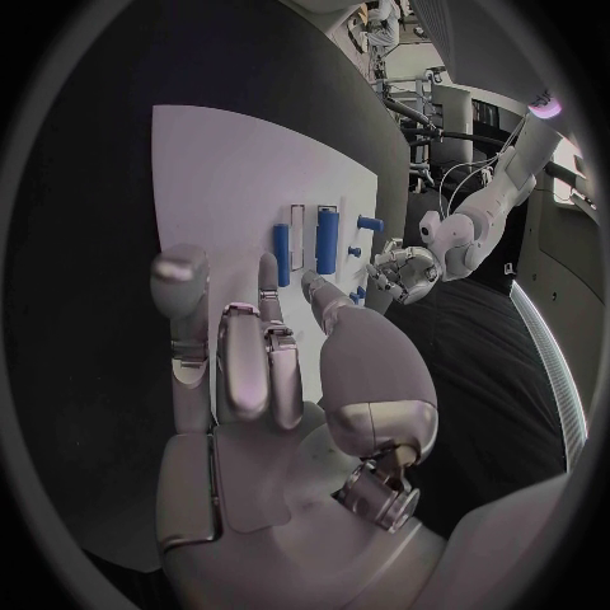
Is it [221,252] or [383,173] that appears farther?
[383,173]

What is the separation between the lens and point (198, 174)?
9.6 centimetres

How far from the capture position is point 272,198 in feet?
0.49

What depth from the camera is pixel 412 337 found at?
1081 millimetres

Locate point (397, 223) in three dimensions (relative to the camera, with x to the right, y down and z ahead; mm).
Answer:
(337, -227, 517)

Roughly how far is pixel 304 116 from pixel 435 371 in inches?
47.17

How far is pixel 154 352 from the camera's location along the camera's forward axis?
0.10 meters

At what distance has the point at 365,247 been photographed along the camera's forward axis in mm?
330

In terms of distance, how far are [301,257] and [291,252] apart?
0.057 feet

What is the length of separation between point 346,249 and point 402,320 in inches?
47.97

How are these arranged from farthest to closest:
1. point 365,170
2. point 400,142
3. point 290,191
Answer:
point 400,142, point 365,170, point 290,191

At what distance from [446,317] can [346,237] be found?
1586 mm

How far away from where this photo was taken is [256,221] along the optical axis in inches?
5.64

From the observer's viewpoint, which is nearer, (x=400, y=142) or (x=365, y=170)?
(x=365, y=170)

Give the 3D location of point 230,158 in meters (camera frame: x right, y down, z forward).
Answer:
(-0.054, -0.091, 0.108)

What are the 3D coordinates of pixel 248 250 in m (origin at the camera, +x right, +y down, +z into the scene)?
(-0.046, -0.038, 0.146)

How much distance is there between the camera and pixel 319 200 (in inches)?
7.72

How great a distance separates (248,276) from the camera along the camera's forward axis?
153 millimetres

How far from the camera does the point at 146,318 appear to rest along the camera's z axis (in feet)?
0.32

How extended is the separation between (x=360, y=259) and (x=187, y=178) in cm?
30.5

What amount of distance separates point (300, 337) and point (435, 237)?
30.9 centimetres

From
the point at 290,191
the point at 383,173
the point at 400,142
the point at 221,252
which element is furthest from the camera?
the point at 400,142

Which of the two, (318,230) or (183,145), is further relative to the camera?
(318,230)
